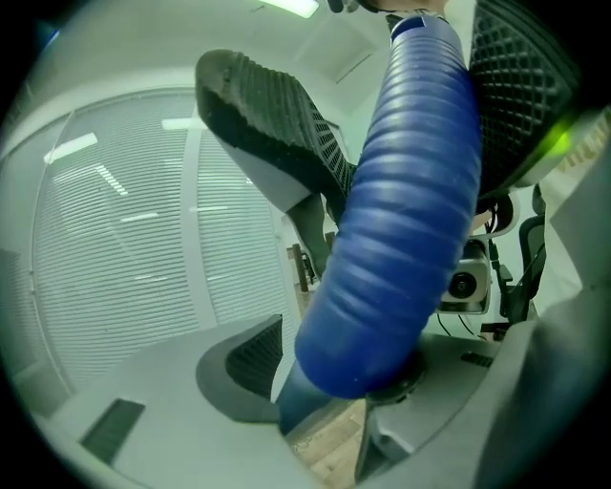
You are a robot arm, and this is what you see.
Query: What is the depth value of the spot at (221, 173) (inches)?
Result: ~27.8 in
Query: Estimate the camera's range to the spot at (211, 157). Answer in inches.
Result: ~26.6 in
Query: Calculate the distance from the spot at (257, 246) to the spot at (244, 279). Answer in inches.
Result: ~7.4 in
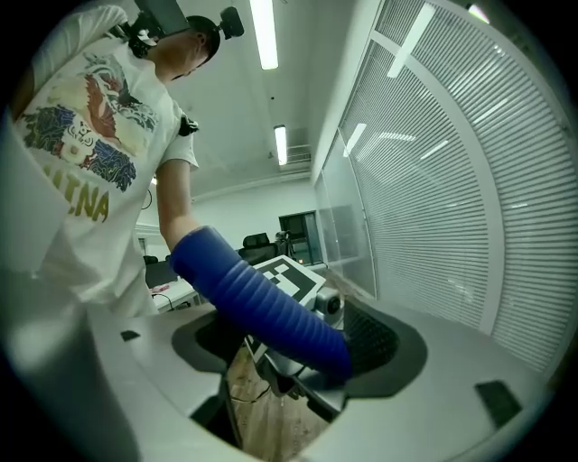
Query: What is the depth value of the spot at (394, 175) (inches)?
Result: ~36.7 in
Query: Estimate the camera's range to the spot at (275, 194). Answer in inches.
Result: ~167.9 in
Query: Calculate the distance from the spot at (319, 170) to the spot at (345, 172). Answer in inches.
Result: ~54.8 in
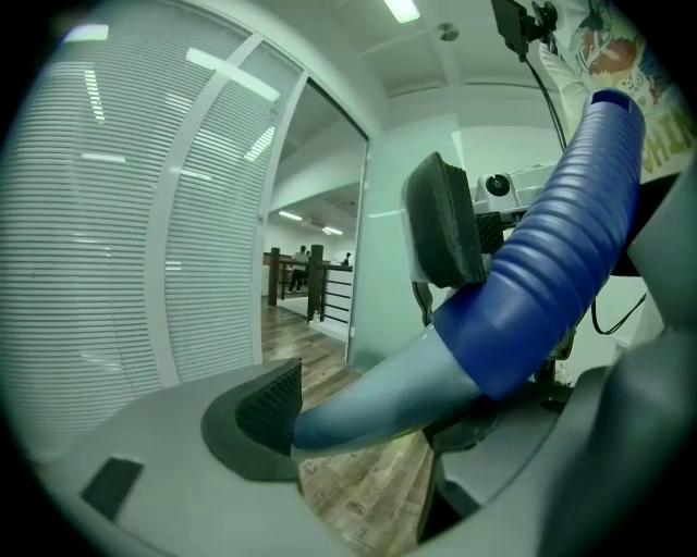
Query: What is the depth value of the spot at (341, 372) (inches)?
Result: ~57.1 in
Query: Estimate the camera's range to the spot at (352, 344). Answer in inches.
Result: ~63.9 in
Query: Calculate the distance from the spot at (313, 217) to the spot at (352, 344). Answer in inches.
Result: ~145.3 in
